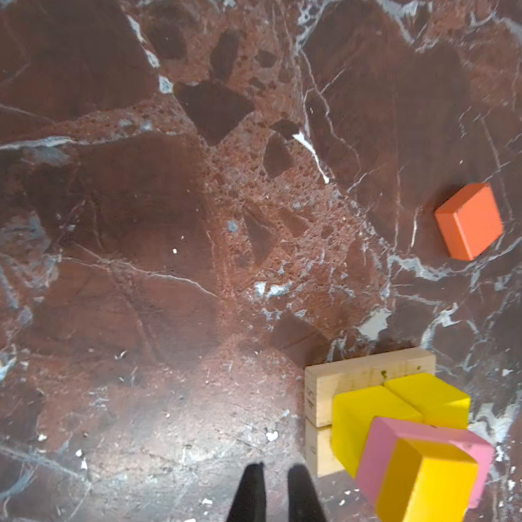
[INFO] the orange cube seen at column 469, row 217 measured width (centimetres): 3.4
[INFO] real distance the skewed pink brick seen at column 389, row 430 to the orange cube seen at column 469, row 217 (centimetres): 11.9
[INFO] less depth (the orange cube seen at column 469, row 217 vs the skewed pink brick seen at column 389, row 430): skewed pink brick
